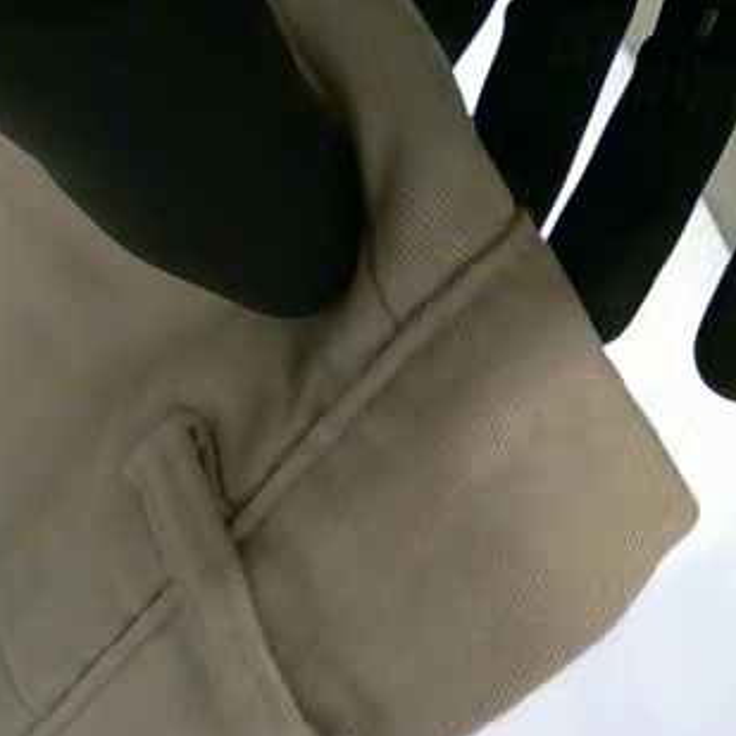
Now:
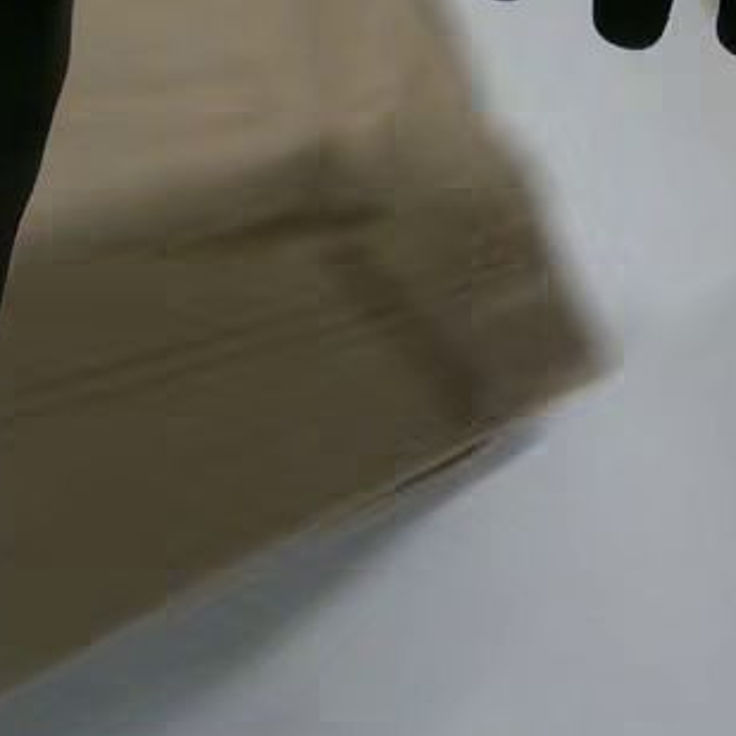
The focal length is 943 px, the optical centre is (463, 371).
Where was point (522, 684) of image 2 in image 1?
out of view
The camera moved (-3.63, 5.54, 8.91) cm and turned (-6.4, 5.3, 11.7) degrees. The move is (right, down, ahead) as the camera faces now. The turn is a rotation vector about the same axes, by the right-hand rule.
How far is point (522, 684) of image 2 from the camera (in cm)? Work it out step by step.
In image 1: out of view, so can't triangulate
Depth ≈ 23.3 cm
